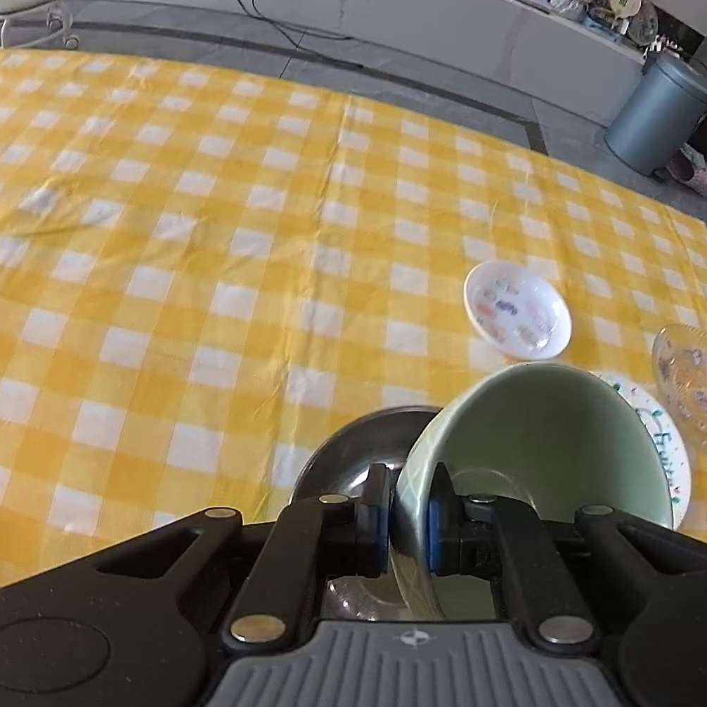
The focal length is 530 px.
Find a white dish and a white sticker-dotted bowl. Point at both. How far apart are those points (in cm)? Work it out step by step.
White dish: pixel (666, 426), depth ~ 38.6 cm
White sticker-dotted bowl: pixel (514, 308), depth ~ 40.8 cm
Gap in the image plane ~ 15.5 cm
Depth gap = 40.8 - 38.6 = 2.2 cm
Total distance = sqrt(gap in the image plane**2 + depth gap**2) = sqrt(15.5**2 + 2.2**2) = 15.7 cm
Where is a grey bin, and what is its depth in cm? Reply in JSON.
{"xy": [670, 99], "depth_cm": 131.1}
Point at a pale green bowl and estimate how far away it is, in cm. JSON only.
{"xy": [542, 432], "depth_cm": 16.3}
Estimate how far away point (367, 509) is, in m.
0.109
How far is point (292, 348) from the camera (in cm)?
32.7
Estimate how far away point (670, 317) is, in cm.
48.6
